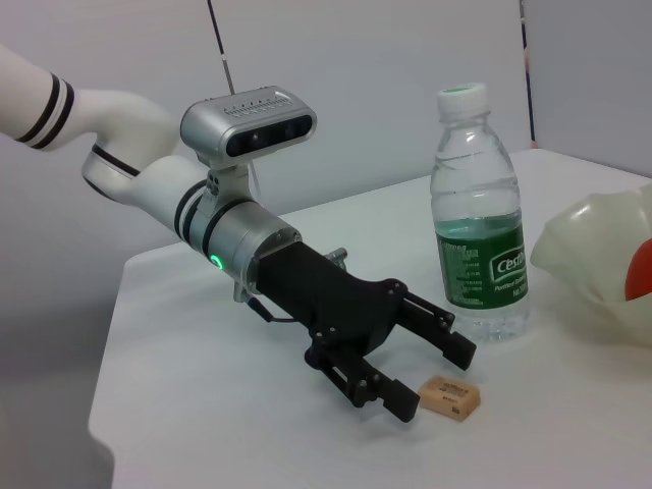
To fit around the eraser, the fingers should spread 23 mm.
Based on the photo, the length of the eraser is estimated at 36 mm.
